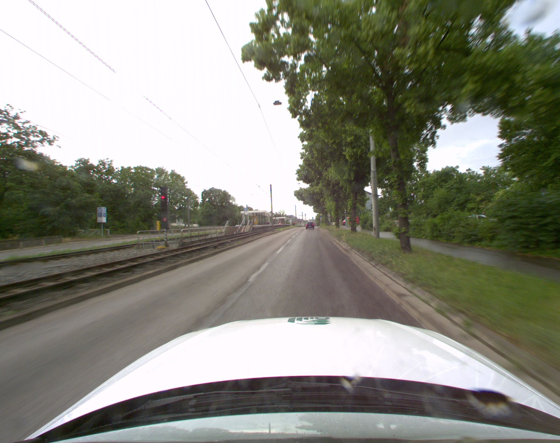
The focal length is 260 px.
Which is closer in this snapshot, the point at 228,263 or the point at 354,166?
the point at 228,263

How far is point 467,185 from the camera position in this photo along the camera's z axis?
32.2 meters

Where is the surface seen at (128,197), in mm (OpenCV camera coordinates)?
(-28252, -4486, 51824)

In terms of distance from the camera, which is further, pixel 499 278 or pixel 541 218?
pixel 541 218

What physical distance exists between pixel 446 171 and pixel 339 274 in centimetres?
4538

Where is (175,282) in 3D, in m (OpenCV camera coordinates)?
(-2.73, 1.62, 7.22)

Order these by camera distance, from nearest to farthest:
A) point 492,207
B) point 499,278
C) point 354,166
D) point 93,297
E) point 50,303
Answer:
point 499,278
point 50,303
point 93,297
point 492,207
point 354,166

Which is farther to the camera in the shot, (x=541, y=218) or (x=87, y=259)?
(x=87, y=259)

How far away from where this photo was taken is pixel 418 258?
622 centimetres

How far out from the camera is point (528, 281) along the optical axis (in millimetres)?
4249

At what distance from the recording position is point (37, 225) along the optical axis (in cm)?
3143

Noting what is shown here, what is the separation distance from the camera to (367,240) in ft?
42.7

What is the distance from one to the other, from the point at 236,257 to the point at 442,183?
42038 mm

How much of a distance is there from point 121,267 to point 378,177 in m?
14.3

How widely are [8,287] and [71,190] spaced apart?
31.7 metres

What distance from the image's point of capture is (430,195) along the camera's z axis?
4163 cm

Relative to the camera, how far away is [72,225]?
3410cm

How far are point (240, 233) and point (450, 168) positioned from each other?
3567 centimetres

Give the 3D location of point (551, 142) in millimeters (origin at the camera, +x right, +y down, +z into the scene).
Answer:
(18275, -5211, 15437)

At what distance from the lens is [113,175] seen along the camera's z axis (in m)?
50.9

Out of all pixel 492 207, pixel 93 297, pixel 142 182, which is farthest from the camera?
pixel 142 182

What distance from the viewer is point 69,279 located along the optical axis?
8174 mm

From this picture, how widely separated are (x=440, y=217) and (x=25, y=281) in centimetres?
1668
